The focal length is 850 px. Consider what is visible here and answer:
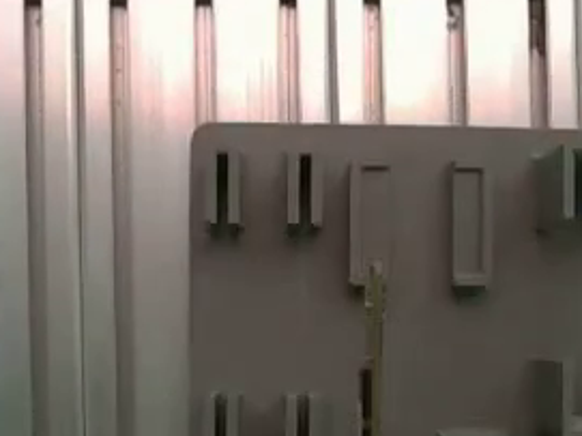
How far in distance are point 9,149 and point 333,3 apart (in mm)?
168

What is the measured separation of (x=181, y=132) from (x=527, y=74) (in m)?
0.17

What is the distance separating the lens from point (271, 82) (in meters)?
0.41

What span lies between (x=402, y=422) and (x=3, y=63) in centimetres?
25.1

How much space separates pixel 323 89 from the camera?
0.41 m

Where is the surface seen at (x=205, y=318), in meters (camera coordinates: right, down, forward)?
(-0.039, 0.047, 0.390)

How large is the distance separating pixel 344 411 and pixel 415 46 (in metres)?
0.18

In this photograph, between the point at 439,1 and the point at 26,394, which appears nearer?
the point at 26,394

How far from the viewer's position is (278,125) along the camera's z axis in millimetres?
402

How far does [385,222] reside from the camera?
0.39 m

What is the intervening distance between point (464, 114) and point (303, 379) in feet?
0.48

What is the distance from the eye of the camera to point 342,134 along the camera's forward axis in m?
0.40

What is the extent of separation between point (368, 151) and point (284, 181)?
0.04 m

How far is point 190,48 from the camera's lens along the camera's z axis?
415 mm

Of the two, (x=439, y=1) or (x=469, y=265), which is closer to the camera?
(x=469, y=265)

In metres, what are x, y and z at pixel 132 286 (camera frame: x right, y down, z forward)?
(-0.074, 0.033, 0.401)

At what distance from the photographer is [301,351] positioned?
0.39 m

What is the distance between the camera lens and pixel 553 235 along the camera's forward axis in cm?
39.8

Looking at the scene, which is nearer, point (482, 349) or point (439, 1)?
point (482, 349)

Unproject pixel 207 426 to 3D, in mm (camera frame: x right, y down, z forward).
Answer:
(-37, 91, 365)

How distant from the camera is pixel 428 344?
39.0 cm
